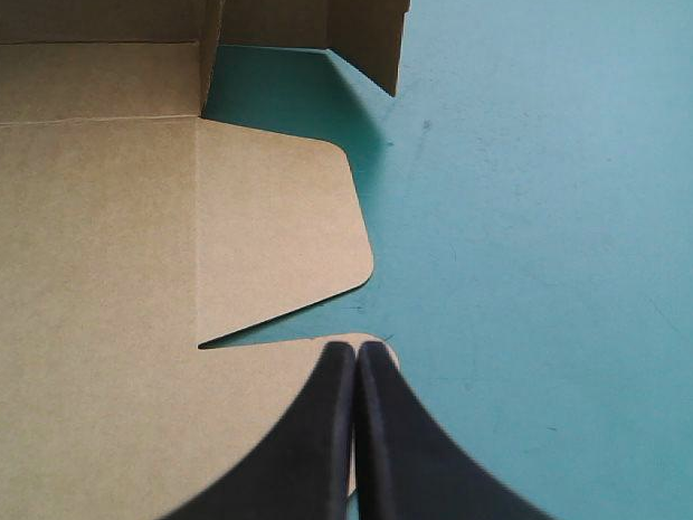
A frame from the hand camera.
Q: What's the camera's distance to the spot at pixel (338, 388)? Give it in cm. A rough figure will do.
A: 10 centimeters.
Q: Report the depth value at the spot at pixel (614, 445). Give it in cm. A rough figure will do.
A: 27 centimeters.
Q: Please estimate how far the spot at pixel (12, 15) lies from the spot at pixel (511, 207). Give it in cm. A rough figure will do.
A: 37 centimeters.
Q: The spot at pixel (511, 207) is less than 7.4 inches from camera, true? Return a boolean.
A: False
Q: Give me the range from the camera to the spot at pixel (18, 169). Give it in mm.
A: 329 millimeters.
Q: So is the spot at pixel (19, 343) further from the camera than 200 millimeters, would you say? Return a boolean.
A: True
